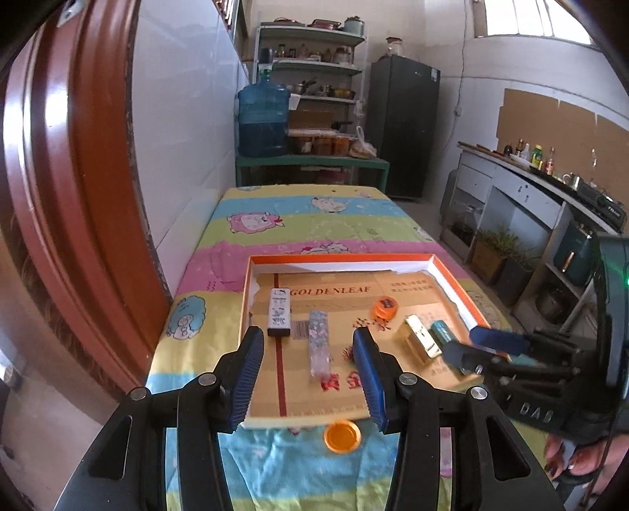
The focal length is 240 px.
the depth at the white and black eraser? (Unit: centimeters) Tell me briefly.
Maybe 26.9 centimetres.
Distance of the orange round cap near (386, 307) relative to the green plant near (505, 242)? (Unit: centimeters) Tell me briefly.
About 139.0 centimetres, straight-line.
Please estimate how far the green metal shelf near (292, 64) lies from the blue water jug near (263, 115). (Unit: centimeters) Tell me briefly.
Around 127.5 centimetres.
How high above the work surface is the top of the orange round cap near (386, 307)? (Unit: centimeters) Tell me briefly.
It reaches 1.7 centimetres.
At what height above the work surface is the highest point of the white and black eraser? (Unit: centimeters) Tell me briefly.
Its top is 2.3 centimetres up.
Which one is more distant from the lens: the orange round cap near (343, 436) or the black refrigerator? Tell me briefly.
The black refrigerator is farther.
